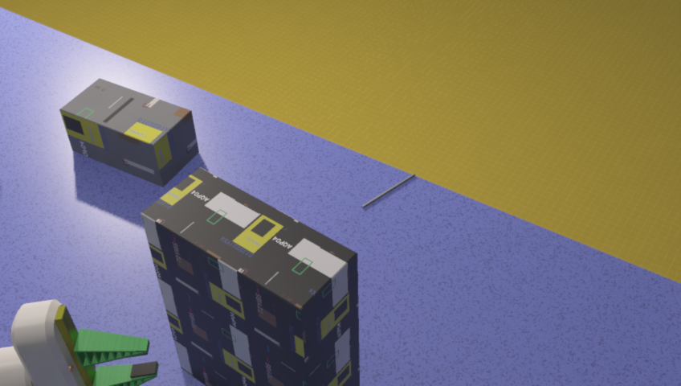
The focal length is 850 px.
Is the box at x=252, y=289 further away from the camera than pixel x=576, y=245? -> No.
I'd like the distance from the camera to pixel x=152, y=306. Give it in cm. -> 85.8 cm.
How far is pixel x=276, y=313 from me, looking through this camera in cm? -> 61.3 cm.
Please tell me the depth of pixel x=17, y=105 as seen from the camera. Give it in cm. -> 110.6 cm.
